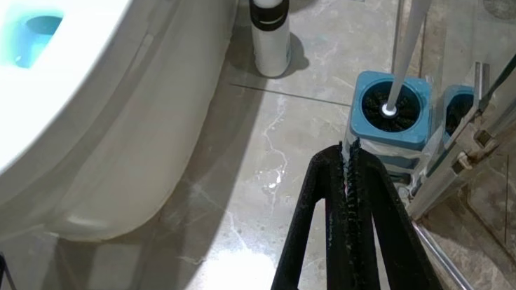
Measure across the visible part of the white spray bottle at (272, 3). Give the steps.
Physical size ≈ 5.6 cm
Edge pixels: (250, 4), (288, 3)
Size in pixels = √((288 − 250)² + (4 − 3)²) = 38 px
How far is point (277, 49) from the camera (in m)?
0.745
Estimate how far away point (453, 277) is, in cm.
65.0
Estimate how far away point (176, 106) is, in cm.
63.4
